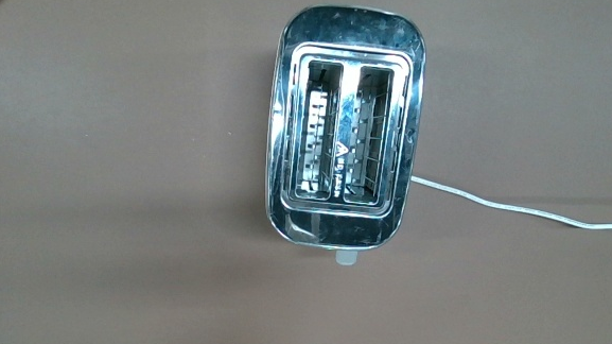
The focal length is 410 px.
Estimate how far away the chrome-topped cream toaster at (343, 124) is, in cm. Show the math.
Actual size ~ 24.6 cm
Endpoints: (330, 249), (357, 7)
Size in the image = sqrt((357 - 330)**2 + (249 - 7)**2) = 244 px
Distance = focal length * actual size / size in the image = 410 * 24.6 / 244 = 41.3 cm
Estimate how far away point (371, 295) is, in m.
0.655
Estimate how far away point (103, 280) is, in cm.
64.6
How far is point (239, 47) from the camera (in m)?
0.577
